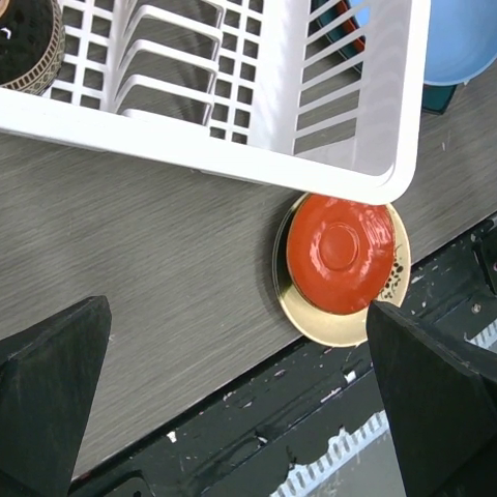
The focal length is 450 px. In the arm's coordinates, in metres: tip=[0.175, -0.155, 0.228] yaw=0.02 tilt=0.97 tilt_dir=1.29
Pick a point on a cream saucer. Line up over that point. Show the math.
Cream saucer: at (333, 330)
Where the gripper would land: (127, 283)
Offset right in the image ≈ 0.182 m
Offset up in the image ≈ -0.046 m
Image right, in the arm's axes = (cos(yaw), sin(yaw)) = (cos(0.02), sin(0.02)) = (1.000, 0.020)
Image up, in the arm's axes = (-sin(yaw), cos(yaw)) = (-0.020, 1.000)
Move = offset right × image right + offset up × image up = 0.182 × (1.000, 0.020) + (-0.046) × (-0.020, 1.000) = (0.183, -0.042) m
Target = tip + move = (0.175, -0.155) + (0.183, -0.042) = (0.358, -0.197) m
Length of the move = √(0.183² + (-0.042)²) = 0.188 m
Lined up before the move (within 0.02 m)? 0.188 ≥ 0.02, so no
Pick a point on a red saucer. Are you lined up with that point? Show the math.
Red saucer: at (340, 242)
Where the gripper would land: (127, 283)
Offset right in the image ≈ 0.187 m
Offset up in the image ≈ 0.034 m
Image right, in the arm's axes = (cos(yaw), sin(yaw)) = (cos(0.02), sin(0.02)) = (1.000, 0.020)
Image up, in the arm's axes = (-sin(yaw), cos(yaw)) = (-0.020, 1.000)
Move = offset right × image right + offset up × image up = 0.187 × (1.000, 0.020) + 0.034 × (-0.020, 1.000) = (0.186, 0.038) m
Target = tip + move = (0.175, -0.155) + (0.186, 0.038) = (0.361, -0.117) m
Length of the move = √(0.186² + 0.038²) = 0.190 m
Lined up (within 0.02 m)? 0.190 ≥ 0.02, so no
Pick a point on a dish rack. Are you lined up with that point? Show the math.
Dish rack: at (291, 123)
Where the gripper would land: (127, 283)
Offset right in the image ≈ 0.128 m
Offset up in the image ≈ 0.132 m
Image right, in the arm's axes = (cos(yaw), sin(yaw)) = (cos(0.02), sin(0.02)) = (1.000, 0.020)
Image up, in the arm's axes = (-sin(yaw), cos(yaw)) = (-0.020, 1.000)
Move = offset right × image right + offset up × image up = 0.128 × (1.000, 0.020) + 0.132 × (-0.020, 1.000) = (0.125, 0.135) m
Target = tip + move = (0.175, -0.155) + (0.125, 0.135) = (0.300, -0.020) m
Length of the move = √(0.125² + 0.135²) = 0.184 m
Lined up (within 0.02 m)? 0.184 ≥ 0.02, so no
